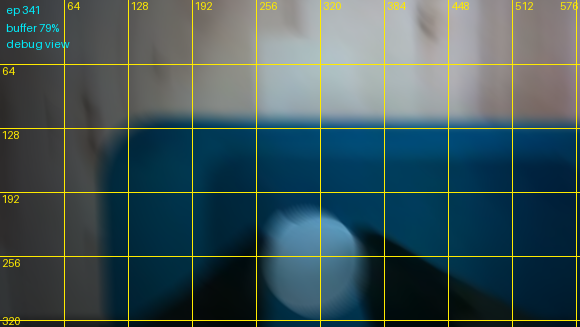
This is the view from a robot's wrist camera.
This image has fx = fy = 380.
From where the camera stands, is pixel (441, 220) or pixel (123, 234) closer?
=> pixel (123, 234)
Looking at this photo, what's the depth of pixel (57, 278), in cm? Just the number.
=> 18.3
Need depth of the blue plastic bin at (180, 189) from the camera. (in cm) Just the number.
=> 14.3
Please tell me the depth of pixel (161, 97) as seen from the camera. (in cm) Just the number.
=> 17.6
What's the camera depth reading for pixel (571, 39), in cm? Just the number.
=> 16.0
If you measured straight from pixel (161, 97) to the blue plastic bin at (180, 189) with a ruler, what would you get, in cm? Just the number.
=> 5.6
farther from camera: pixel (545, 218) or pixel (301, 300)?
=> pixel (545, 218)
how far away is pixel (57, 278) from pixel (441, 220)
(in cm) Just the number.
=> 18.7
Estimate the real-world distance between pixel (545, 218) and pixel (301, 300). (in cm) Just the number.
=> 12.3
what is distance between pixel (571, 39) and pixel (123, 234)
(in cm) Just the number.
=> 18.8
